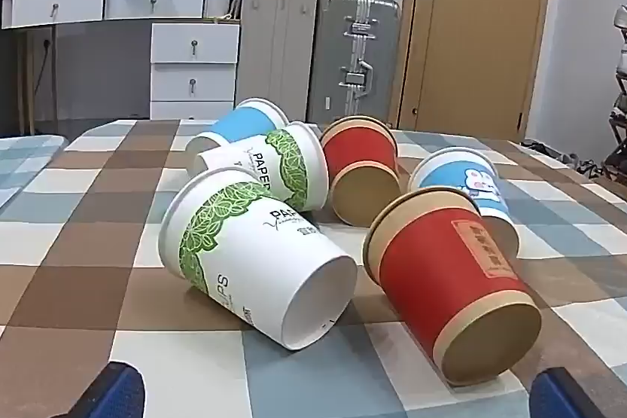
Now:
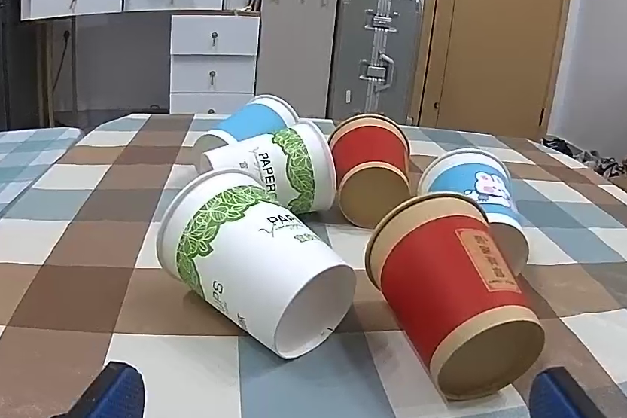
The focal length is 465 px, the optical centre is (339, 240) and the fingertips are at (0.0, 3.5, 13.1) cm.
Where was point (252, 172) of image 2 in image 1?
[249, 171]
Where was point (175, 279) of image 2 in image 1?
[177, 277]
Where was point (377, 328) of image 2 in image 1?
[377, 320]
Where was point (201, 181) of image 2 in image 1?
[199, 180]
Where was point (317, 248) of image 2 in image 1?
[319, 241]
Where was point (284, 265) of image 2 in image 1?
[288, 257]
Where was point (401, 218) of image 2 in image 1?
[398, 211]
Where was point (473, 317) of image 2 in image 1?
[473, 303]
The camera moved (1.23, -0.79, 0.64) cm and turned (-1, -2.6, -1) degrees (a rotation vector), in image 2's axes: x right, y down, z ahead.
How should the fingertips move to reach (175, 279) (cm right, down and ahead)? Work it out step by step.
In image 1: (177, 277)
Lens distortion: small
Without the rotation = (177, 277) rotated by (1, 2.6, 1) degrees = (200, 266)
Disparity in x = 200 − 175 = 25 px
Pixels from centre = 200 − 339 = -139 px
Depth = (focal length × move right − pixels from centre × move ahead) ÷ disparity = (465 × 1.23 − (-139) × 0.64) ÷ 25 = (571.95 − (-88.96)) ÷ 25 = 660.91 ÷ 25 = 26.4 cm
Right of the camera ≈ -9.8 cm
Down from the camera ≈ 2.3 cm
Offset = (right, down, depth) − fingertips = (-9.8, 2.3, 26.4) − (0.0, 3.5, 13.1) = (-9.8, -1.2, 13.3) cm
Between the fingers? no
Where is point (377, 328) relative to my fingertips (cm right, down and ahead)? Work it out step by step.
In image 1: (377, 320)
Lens distortion: small
Without the rotation = (377, 320) rotated by (1, 2.6, 1) degrees = (397, 313)
Disparity in x = 397 − 377 = 20 px
Pixels from centre = 397 − 339 = 58 px
Depth = (focal length × move right − pixels from centre × move ahead) ÷ disparity = (465 × 1.23 − 58 × 0.64) ÷ 20 = (571.95 − 37.12) ÷ 20 = 534.83 ÷ 20 = 26.7 cm
Right of the camera = (x − centre x) × depth ÷ focal length = (377 − 339) × 26.7 ÷ 465 = 2.2 cm
Down from the camera = (y − centre y) × depth ÷ focal length = (328 − 240) × 26.7 ÷ 465 = 5.1 cm
Offset = (right, down, depth) − fingertips = (2.2, 5.1, 26.7) − (0.0, 3.5, 13.1) = (2.2, 1.6, 13.6) cm
Between the fingers? no
